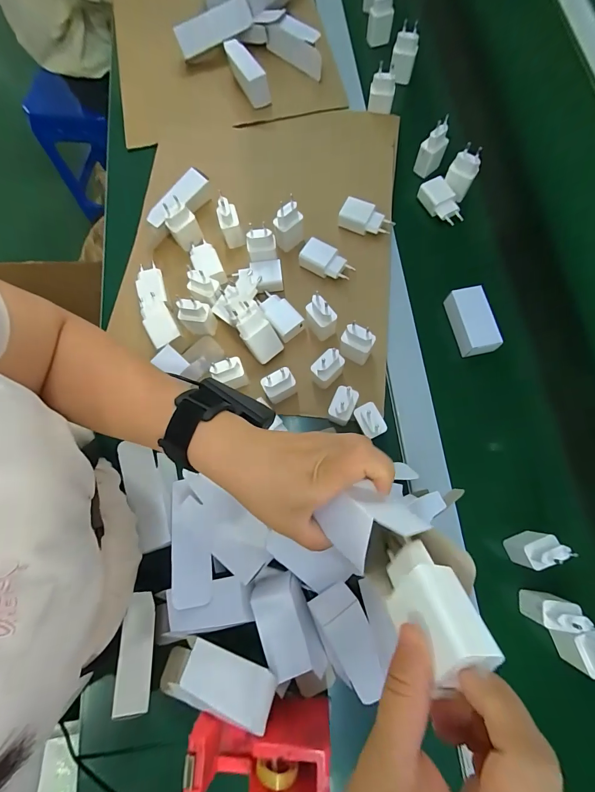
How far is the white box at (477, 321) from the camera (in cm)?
47.3
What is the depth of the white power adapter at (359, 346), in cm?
44.4
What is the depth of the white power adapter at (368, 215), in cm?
51.4
